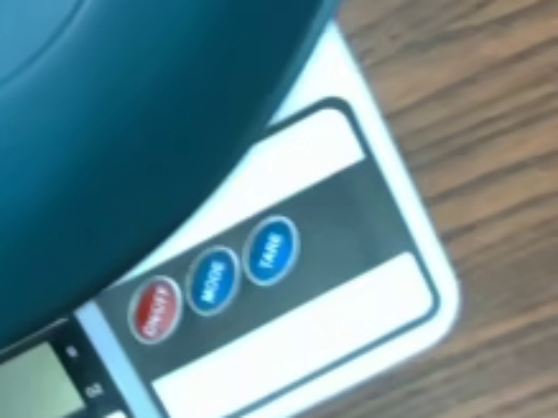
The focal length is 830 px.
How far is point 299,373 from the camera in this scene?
0.190 m

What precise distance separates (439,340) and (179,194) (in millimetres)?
122

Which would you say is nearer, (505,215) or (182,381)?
(182,381)

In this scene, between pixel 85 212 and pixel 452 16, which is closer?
pixel 85 212

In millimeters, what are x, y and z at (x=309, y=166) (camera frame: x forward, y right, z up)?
(182, 6, 9)

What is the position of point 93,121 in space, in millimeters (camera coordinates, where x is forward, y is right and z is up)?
(146, -34, 16)

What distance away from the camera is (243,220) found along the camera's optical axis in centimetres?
18.1

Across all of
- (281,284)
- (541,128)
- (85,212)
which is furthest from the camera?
(541,128)

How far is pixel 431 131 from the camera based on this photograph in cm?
20.5

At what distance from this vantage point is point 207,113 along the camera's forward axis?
0.114m

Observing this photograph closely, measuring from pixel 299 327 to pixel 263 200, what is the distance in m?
0.030

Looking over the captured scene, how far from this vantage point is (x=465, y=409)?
0.212m

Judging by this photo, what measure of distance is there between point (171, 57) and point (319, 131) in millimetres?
52

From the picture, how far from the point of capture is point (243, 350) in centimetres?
18.7

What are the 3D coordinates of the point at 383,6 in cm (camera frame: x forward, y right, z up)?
(20.2, 2.4, 4.8)

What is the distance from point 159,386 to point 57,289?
9.0 centimetres

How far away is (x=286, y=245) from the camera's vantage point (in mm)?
184

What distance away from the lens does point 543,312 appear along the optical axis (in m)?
0.212

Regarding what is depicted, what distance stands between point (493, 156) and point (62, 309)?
13.7 cm

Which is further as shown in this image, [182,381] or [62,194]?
[182,381]

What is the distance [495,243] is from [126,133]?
0.108 metres

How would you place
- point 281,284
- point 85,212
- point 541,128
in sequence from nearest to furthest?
point 85,212 → point 281,284 → point 541,128

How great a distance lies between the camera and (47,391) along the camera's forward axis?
0.181 m
